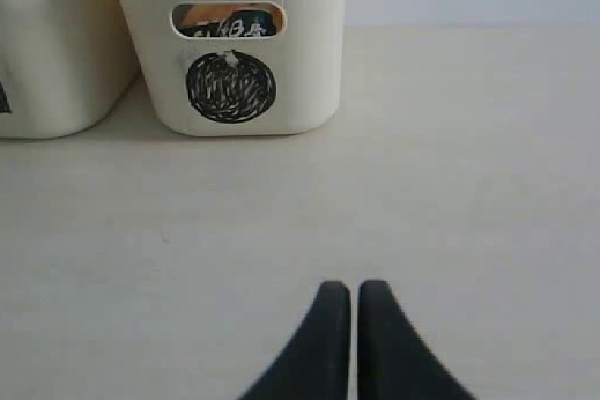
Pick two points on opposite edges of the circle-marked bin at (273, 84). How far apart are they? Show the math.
Real span ≈ 15.6 cm
Edge pixels: (130, 25), (342, 25)
Span in pixels = 342 − 130 = 212 px
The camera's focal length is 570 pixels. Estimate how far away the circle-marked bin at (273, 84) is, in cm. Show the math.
Depth = focal length × real span ÷ span in pixels = 570 × 15.6 ÷ 212 = 41.9 cm
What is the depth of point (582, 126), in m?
0.496
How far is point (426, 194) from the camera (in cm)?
41.8
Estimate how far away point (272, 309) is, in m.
0.332
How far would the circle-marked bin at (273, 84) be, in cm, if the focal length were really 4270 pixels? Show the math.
Depth = focal length × real span ÷ span in pixels = 4270 × 15.6 ÷ 212 = 314.2 cm
